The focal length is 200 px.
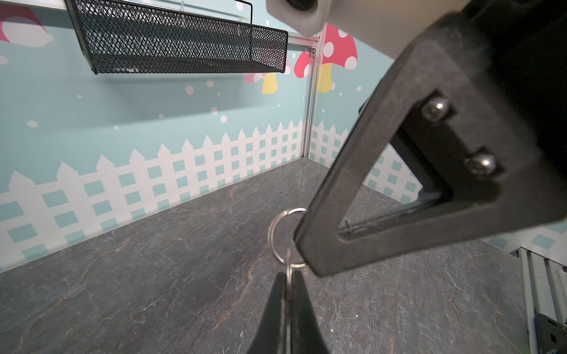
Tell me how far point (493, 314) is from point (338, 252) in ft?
1.687

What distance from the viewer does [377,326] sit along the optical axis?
1.090 ft

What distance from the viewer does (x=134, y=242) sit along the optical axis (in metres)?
0.439

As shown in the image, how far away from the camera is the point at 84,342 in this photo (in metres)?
0.287

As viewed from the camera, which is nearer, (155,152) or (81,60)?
(81,60)

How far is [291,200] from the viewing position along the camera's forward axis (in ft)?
2.021

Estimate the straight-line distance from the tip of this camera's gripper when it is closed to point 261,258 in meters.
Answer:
0.363

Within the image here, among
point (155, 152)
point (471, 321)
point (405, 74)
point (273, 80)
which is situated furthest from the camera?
point (273, 80)

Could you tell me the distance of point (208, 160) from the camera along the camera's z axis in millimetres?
629

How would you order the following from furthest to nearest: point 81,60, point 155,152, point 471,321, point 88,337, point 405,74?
point 155,152
point 81,60
point 471,321
point 88,337
point 405,74

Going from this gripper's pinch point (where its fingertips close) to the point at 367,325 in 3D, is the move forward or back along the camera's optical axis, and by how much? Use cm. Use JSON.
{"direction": "forward", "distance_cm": 23.7}

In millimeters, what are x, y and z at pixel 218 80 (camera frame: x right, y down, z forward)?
(-196, -244, 569)

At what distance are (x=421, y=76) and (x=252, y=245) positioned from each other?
0.455m

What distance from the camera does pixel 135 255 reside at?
1.348 ft

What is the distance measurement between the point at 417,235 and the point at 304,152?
0.876 metres

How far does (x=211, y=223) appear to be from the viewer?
1.666 feet

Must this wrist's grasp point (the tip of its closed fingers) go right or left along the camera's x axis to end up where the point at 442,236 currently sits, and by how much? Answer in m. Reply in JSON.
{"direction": "right", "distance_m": 0.051}

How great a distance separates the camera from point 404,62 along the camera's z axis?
6.2 cm

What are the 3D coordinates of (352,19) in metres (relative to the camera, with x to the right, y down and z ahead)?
(0.031, -0.067, 0.093)

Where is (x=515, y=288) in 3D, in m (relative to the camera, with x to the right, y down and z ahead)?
(0.473, 0.228, 0.409)

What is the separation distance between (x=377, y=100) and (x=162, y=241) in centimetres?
52.1

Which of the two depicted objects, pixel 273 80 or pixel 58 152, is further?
pixel 273 80

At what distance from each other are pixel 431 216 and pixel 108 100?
0.578 meters

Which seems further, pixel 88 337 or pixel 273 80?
pixel 273 80

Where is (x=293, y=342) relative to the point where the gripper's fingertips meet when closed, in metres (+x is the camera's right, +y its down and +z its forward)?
(0.003, -0.001, -0.033)

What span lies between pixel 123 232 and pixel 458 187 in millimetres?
606

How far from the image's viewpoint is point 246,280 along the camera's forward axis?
0.384 metres
